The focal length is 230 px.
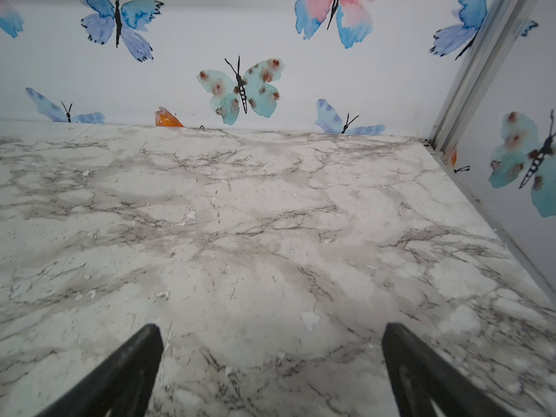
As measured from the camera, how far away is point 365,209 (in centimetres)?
28.8

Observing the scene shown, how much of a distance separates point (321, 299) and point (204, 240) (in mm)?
125

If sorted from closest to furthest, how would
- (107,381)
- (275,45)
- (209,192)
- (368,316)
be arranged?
1. (107,381)
2. (368,316)
3. (209,192)
4. (275,45)

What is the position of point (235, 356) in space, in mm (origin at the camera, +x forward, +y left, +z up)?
(164, 31, -97)

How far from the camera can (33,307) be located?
0.578 ft

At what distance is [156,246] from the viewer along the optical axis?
0.746 feet

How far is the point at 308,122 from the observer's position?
1.428 ft

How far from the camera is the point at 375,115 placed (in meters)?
0.428

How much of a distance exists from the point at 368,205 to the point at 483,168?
220 mm

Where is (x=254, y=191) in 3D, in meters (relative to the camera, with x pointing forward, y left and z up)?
(0.301, 0.031, 0.021)

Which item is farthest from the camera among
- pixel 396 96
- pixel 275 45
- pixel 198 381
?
pixel 396 96

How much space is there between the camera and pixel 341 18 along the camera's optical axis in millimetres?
355

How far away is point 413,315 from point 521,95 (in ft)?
1.113

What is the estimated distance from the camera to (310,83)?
1.314 feet

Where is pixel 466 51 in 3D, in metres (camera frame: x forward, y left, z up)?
(0.378, -0.291, 0.226)

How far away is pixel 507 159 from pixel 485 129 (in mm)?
62

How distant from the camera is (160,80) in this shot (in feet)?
1.304

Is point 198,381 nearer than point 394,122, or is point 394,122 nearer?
point 198,381

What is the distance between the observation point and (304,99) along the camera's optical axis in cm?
41.4

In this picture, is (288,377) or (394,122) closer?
(288,377)

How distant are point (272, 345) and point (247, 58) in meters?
0.388

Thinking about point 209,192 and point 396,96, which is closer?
point 209,192

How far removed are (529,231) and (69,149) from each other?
633 millimetres
